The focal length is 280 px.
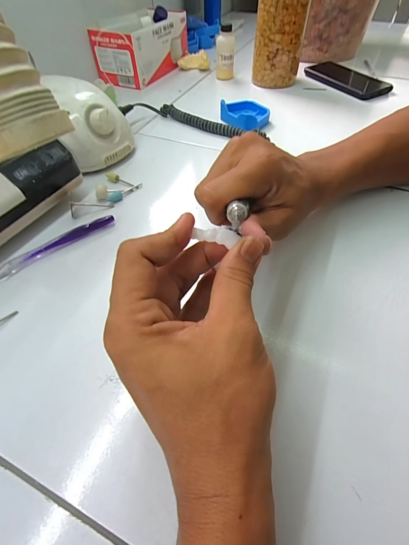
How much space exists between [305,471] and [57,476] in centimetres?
15.4

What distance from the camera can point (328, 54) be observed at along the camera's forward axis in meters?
0.621

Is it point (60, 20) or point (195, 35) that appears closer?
point (60, 20)

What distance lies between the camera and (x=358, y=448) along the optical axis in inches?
7.01

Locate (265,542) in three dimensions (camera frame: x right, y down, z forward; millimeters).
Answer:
(25, 110, 112)

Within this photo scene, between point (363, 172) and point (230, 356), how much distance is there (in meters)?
0.249

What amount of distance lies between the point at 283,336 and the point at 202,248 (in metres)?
0.109

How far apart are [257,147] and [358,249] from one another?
6.04 inches

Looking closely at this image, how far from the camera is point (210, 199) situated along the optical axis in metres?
0.200

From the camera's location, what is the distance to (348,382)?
0.677 feet

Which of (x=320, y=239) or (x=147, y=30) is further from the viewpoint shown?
(x=147, y=30)

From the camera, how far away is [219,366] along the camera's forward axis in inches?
4.99

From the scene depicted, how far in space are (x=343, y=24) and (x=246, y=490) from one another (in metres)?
0.805

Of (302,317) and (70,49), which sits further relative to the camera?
(70,49)

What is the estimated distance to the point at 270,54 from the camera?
0.498m

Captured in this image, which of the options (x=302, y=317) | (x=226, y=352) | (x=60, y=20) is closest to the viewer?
(x=226, y=352)

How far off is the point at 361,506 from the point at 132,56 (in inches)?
26.64

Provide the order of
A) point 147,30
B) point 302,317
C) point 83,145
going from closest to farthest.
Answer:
point 302,317 < point 83,145 < point 147,30

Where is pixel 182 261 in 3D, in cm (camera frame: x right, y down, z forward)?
(-1.4, -0.7, 17.5)

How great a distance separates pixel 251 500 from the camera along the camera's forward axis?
114 millimetres

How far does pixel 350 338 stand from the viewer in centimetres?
22.4

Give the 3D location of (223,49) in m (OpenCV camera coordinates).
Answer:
(0.036, -0.433, 0.534)

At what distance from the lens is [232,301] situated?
0.147m
